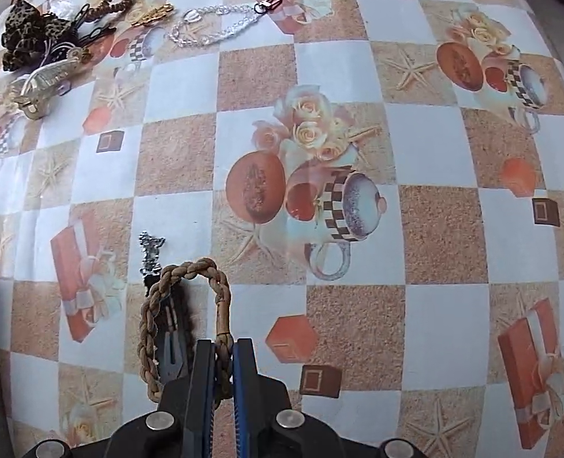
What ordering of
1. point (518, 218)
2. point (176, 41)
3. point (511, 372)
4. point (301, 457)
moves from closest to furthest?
1. point (301, 457)
2. point (511, 372)
3. point (518, 218)
4. point (176, 41)

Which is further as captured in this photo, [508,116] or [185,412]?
[508,116]

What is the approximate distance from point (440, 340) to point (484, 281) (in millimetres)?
50

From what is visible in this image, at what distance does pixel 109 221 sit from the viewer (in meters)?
0.253

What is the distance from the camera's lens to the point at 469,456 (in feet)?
0.594

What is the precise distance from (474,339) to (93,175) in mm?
315

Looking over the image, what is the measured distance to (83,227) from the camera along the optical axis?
0.836 ft

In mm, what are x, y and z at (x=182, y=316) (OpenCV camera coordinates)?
(-65, 58, 223)

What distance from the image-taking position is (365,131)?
0.246 meters

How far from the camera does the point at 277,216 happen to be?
23.8 centimetres

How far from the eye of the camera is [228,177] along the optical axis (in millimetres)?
249

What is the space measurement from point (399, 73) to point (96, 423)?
1.190ft

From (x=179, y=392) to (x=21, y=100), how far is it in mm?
357

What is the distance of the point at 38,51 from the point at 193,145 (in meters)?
0.257

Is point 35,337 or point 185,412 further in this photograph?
point 35,337

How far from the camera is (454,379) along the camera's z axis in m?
0.197

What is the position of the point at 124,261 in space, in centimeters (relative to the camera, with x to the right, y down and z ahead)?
(-11.5, 2.3, 24.3)

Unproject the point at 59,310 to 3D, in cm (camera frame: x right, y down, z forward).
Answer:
(-17.7, 6.4, 24.0)

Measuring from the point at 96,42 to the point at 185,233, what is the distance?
258mm

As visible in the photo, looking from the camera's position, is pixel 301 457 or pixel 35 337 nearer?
pixel 301 457

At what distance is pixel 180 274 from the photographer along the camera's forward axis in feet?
0.421

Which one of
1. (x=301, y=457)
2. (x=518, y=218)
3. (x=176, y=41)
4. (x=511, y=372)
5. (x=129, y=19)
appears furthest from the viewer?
(x=129, y=19)

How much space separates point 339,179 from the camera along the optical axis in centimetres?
24.0
